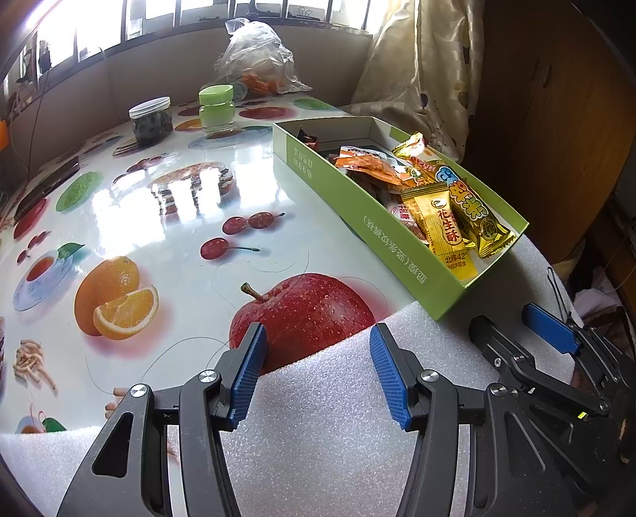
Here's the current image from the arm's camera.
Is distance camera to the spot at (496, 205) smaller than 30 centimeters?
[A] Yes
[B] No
A
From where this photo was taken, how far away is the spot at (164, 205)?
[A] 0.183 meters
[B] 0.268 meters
A
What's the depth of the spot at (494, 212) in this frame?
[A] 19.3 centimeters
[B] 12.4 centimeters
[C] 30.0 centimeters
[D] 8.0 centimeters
A
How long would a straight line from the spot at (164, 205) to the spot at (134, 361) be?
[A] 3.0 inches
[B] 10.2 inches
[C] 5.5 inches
C
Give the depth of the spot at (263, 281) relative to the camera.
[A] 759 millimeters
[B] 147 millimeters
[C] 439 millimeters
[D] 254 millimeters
B
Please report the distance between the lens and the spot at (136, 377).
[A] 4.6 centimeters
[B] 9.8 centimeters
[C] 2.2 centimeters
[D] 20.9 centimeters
B
